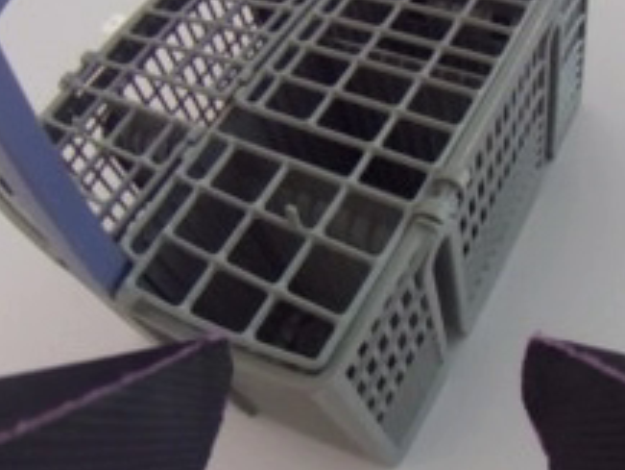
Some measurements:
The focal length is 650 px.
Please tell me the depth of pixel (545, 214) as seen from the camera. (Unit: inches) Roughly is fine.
11
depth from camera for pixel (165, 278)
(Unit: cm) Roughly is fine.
17
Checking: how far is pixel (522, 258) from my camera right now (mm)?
276
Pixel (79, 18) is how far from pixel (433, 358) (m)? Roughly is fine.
0.40
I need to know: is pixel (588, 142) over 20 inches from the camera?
nope
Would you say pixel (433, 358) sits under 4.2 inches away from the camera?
nope
